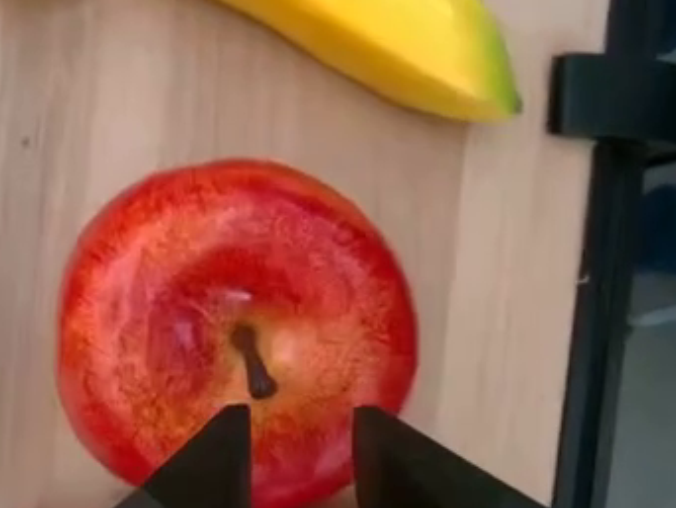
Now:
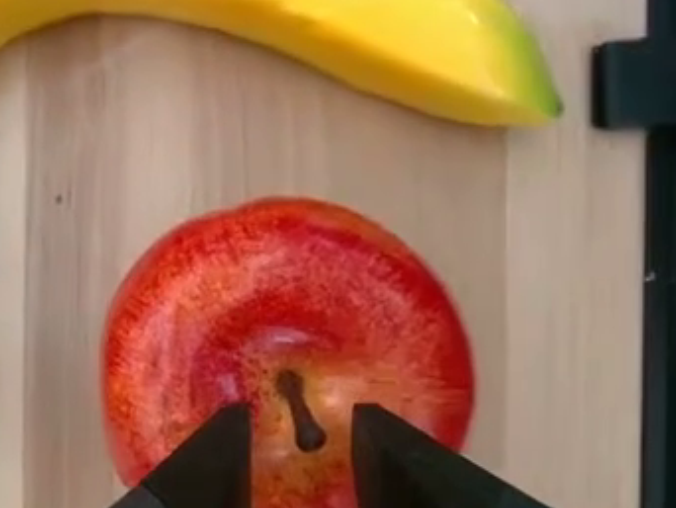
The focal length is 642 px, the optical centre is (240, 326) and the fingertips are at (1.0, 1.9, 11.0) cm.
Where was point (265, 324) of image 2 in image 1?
[227, 277]
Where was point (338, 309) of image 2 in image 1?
[298, 269]
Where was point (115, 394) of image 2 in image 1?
[72, 332]
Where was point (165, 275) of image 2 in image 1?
[132, 221]
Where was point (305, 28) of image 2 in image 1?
[289, 0]
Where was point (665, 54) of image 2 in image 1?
[618, 71]
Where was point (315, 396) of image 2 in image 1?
[268, 349]
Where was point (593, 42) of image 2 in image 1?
[556, 51]
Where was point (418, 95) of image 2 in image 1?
[388, 80]
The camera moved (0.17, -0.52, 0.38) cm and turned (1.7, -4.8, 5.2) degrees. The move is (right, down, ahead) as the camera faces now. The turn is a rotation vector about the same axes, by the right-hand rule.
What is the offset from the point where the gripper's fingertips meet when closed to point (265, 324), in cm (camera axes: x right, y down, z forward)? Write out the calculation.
Match in image 1: (227, 277)
Lens distortion: small
Corrected for the turn = (227, 277) rotated by (-1.7, 4.8, -5.2) degrees = (277, 295)
Parallax in y = 295 − 324 = -29 px
Pixels from centre = 295 − 326 = -31 px
Depth = (focal length × move down − pixels from centre × move ahead) / parallax = (642 × (-0.52) − (-31) × 0.38) / (-29) = (-333.84 − (-11.78)) / (-29) = -322.06 / (-29) = 11.1 cm
Right of the camera = (x − centre x) × depth / focal length = (265 − 240) × 11.1 / 642 = 0.4 cm
Down from the camera = (y − centre y) × depth / focal length = (324 − 326) × 11.1 / 642 = 0.0 cm
From the fingertips = (right, down, depth) − fingertips = (0.4, 0.0, 11.1) − (1.0, 1.9, 11.0) = (-0.6, -1.9, 0.1) cm
Would closing now pinch that exact spot? maybe
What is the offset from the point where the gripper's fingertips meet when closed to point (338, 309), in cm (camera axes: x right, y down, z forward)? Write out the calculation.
Match in image 1: (298, 269)
Lens distortion: small
Corrected for the turn = (298, 269) rotated by (-1.7, 4.8, -5.2) degrees = (348, 280)
Parallax in y = 280 − 309 = -29 px
Pixels from centre = 280 − 326 = -46 px
Depth = (focal length × move down − pixels from centre × move ahead) / parallax = (642 × (-0.52) − (-46) × 0.38) / (-29) = (-333.84 − (-17.48)) / (-29) = -316.36 / (-29) = 10.9 cm
Right of the camera = (x − centre x) × depth / focal length = (338 − 240) × 10.9 / 642 = 1.7 cm
Down from the camera = (y − centre y) × depth / focal length = (309 − 326) × 10.9 / 642 = -0.3 cm
From the fingertips = (right, down, depth) − fingertips = (1.7, -0.3, 10.9) − (1.0, 1.9, 11.0) = (0.7, -2.2, -0.1) cm
Would closing now pinch that exact spot? no
